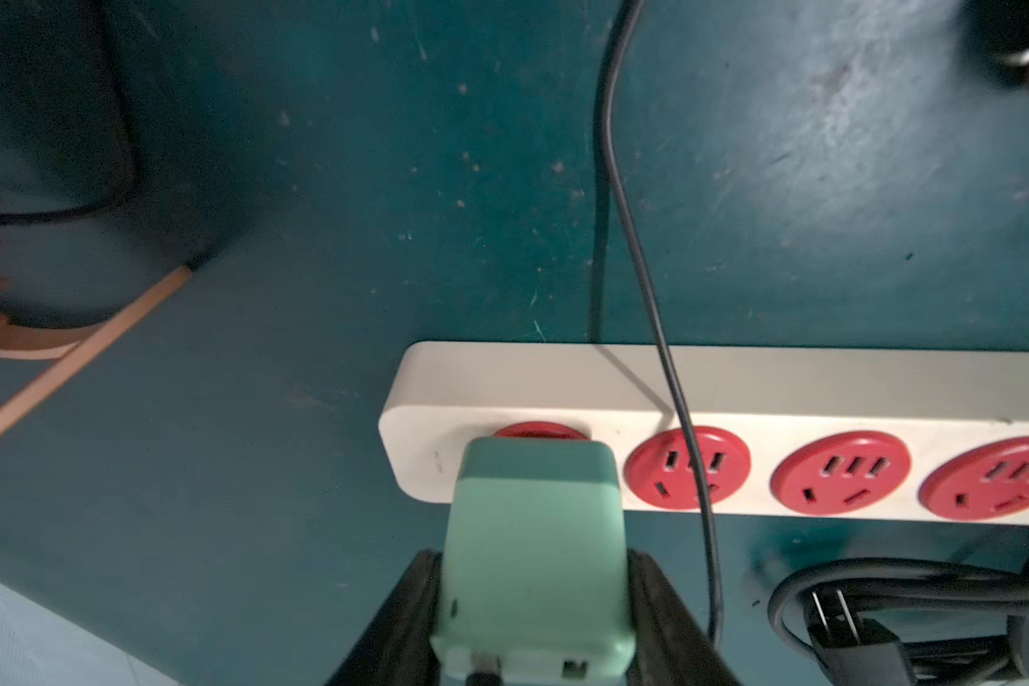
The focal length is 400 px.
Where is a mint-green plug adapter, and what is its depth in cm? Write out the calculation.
Pixel: (535, 560)
Edge pixels: (443, 555), (627, 566)
Apparent size = sqrt((627 - 443)^2 + (566 - 555)^2) = 184 px
Actual size ≈ 3.8 cm
Distance from the camera = focal length * actual size / apparent size = 400 * 3.8 / 184 = 8.3 cm
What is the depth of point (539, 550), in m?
0.083
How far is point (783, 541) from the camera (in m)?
0.196
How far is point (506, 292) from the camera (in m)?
0.119
